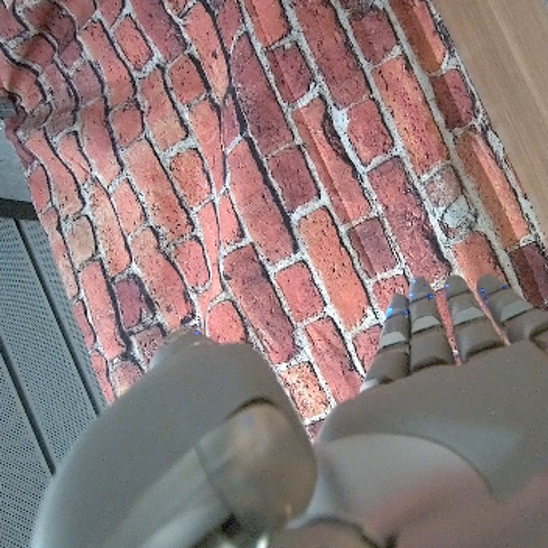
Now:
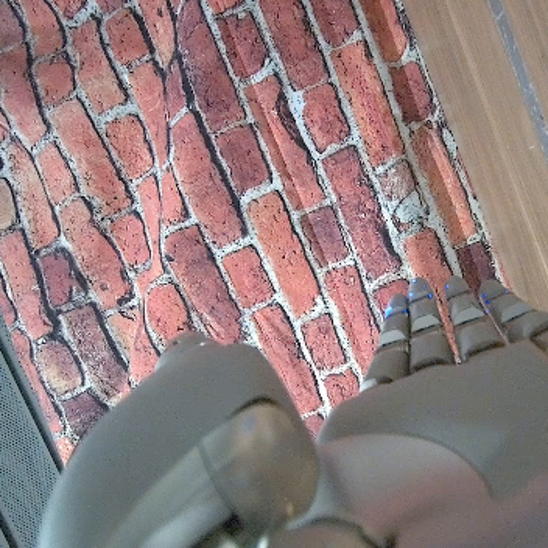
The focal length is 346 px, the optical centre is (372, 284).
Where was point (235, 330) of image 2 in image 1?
[289, 344]
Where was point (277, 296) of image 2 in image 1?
[328, 309]
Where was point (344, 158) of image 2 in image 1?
[389, 169]
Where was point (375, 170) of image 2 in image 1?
[421, 178]
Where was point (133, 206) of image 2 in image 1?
[193, 231]
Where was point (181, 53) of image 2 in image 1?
[234, 87]
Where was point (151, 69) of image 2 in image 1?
[208, 105]
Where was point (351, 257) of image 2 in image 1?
[399, 266]
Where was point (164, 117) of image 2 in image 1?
[220, 147]
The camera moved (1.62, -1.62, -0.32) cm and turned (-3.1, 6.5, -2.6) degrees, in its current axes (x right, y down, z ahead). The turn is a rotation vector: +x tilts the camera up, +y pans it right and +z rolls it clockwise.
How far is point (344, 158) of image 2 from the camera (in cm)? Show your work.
In image 1: (389, 169)
Lens distortion: small, but non-square pixels can throw off triangulation
Estimated depth ~ 54.5 cm
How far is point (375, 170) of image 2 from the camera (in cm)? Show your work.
In image 1: (421, 178)
Lens distortion: small, but non-square pixels can throw off triangulation
Estimated depth ~ 53.9 cm
